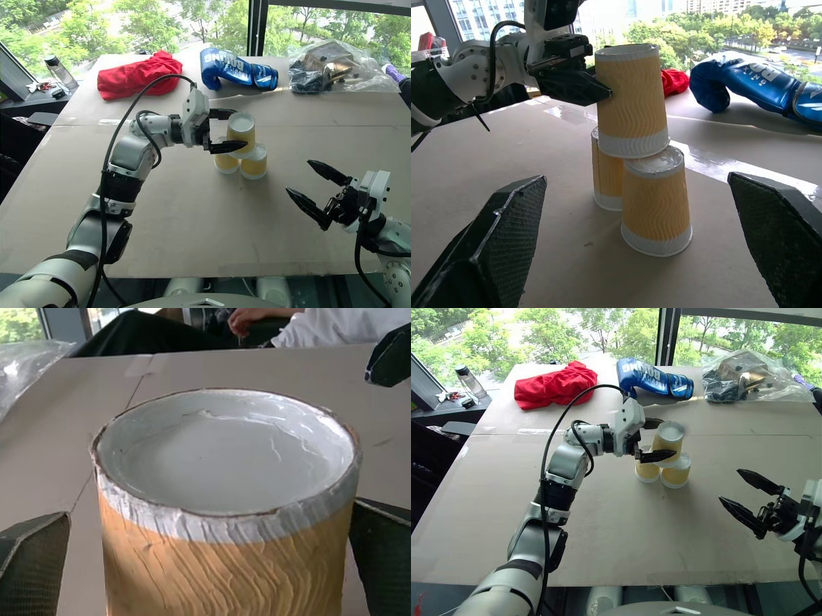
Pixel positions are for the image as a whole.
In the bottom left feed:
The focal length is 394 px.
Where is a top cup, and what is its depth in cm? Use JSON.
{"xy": [224, 588], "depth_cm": 7.1}
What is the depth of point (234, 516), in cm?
6.6
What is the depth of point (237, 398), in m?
0.11
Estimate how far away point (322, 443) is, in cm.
8.8
